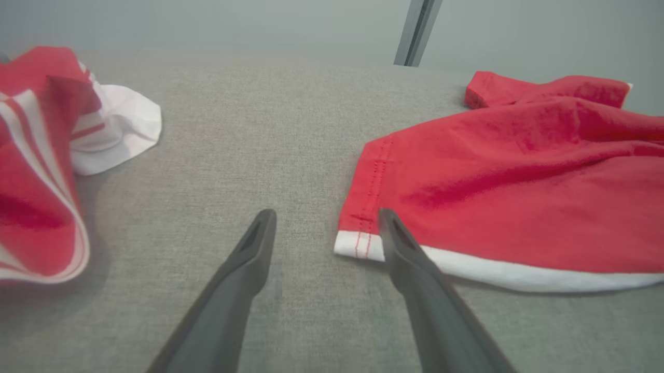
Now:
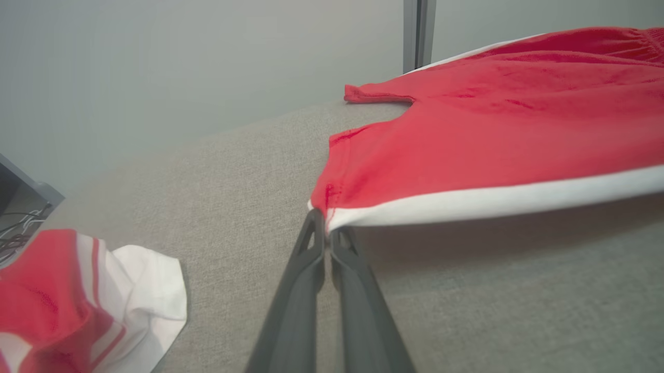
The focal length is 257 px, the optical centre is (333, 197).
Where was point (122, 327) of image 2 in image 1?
[103, 122]
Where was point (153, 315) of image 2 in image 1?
[129, 130]
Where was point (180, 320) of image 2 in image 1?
[152, 140]
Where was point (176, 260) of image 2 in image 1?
[158, 106]
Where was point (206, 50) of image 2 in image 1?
out of view
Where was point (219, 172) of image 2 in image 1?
[208, 69]
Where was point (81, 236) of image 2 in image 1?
[79, 60]
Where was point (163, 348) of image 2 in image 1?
[130, 154]
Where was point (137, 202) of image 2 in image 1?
[124, 70]
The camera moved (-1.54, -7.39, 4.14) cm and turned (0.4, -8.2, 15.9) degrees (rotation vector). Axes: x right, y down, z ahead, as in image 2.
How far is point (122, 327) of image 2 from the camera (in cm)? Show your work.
In image 1: (103, 122)
Lens distortion: too large to triangulate
Estimated depth ~ 12.5 cm
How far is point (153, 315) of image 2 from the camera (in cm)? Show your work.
In image 1: (129, 130)
Lens distortion: small
Without the rotation = (129, 130) rotated by (-0.4, 8.2, -15.9) degrees = (174, 186)
Parallax in y = 186 - 315 = -129 px
Pixels from centre = 186 - 197 = -11 px
Depth = (focal length * move down - pixels from centre * move ahead) / parallax = (257 * (-7.39) - (-11) * 4.14) / (-129) = (-1899.23 - (-45.54)) / (-129) = -1853.69 / (-129) = 14.4 cm
